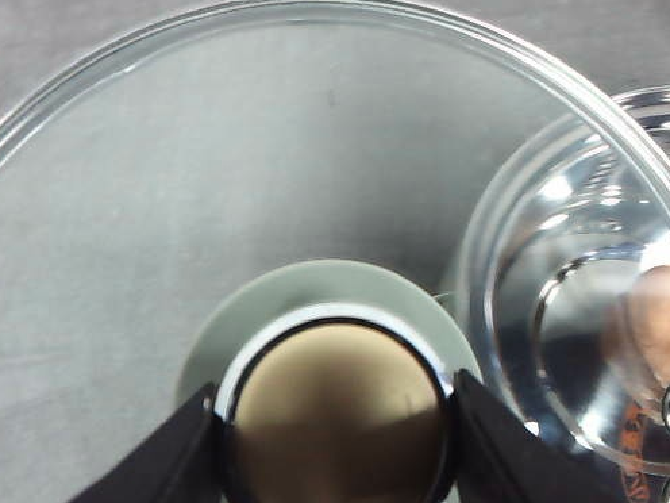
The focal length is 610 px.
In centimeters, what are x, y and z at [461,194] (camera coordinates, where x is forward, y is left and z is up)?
(46.2, -9.6, 4.4)

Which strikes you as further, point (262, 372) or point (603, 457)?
point (603, 457)

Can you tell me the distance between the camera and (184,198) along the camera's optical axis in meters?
0.487

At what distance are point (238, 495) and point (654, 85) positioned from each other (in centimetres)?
48.4

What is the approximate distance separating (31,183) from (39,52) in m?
0.133

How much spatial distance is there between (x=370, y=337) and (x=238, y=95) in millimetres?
441

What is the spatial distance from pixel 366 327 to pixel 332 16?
101mm

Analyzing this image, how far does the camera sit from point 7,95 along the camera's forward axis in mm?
541

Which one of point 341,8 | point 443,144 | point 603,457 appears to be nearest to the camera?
point 341,8

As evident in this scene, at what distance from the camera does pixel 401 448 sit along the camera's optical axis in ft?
0.348

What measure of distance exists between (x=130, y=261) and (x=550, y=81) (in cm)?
37.2

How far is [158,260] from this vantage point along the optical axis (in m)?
0.470

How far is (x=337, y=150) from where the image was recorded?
0.487 m

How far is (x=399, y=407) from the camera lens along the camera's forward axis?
0.352 feet

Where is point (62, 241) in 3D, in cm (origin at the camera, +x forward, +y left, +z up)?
(48.5, 21.2, 0.8)

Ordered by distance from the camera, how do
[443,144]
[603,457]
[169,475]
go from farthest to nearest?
[443,144] > [603,457] > [169,475]

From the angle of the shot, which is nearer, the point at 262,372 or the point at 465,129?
the point at 262,372

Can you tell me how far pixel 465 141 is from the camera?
1.562 feet

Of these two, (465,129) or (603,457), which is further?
(465,129)

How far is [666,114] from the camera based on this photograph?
12.00 inches

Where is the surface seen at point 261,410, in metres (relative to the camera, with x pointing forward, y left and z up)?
(0.106, 0.013, -0.027)

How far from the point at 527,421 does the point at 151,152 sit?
35.1cm

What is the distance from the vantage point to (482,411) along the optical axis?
0.107 metres
